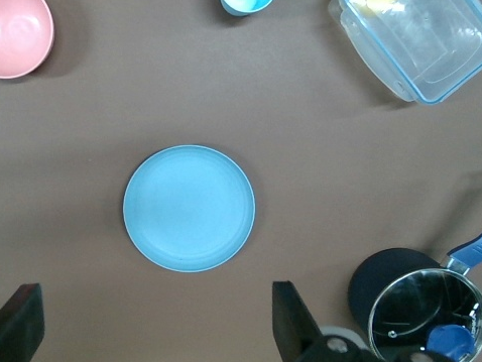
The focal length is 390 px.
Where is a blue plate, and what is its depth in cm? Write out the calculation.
Pixel: (188, 197)
Edges: (123, 208), (254, 208)
Span in pixels = 254 − 123 = 131 px
Physical span ≈ 20.2 cm
Distance from the camera = focal length × physical span / span in pixels = 390 × 20.2 / 131 = 60.1 cm
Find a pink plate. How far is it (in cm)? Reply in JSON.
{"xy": [4, 28], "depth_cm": 56.3}
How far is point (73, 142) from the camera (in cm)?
59.9
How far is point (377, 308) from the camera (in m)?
0.565
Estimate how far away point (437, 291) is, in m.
0.588
